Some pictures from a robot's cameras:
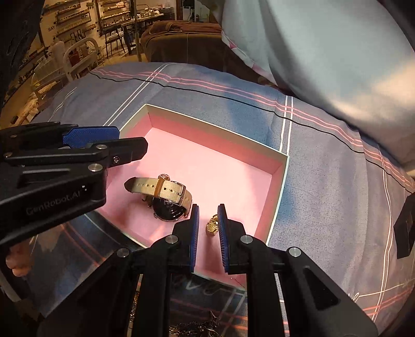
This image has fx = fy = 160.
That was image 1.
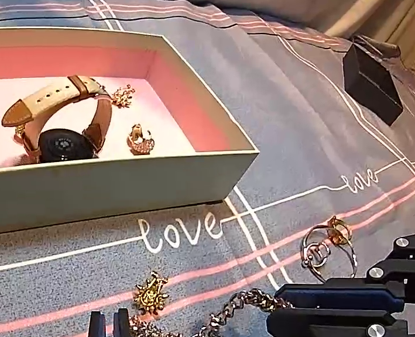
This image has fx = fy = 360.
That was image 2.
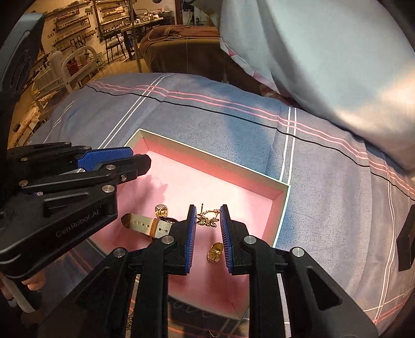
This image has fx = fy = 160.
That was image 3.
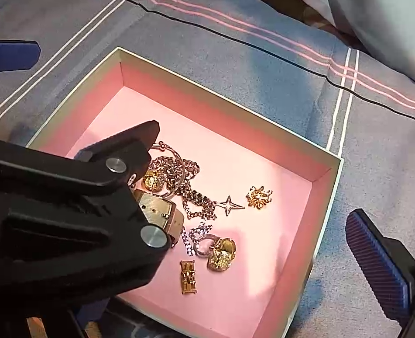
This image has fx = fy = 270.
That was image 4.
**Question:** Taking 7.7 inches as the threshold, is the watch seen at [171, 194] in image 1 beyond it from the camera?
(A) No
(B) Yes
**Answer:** (A)

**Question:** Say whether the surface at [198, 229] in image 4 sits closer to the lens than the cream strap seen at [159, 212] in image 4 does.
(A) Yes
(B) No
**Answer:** (B)

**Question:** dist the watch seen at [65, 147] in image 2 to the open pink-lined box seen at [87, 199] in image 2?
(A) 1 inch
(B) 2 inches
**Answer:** (B)

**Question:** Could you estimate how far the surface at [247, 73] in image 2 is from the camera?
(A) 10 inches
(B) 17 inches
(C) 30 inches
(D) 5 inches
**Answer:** (B)

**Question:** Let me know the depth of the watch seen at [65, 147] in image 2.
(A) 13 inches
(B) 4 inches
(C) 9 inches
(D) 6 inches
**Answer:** (C)

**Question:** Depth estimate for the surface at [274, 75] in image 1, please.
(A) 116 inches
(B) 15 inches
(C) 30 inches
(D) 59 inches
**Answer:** (B)

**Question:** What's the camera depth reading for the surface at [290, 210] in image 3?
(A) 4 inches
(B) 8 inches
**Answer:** (B)

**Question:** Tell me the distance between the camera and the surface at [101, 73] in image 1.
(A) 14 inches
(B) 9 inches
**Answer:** (A)

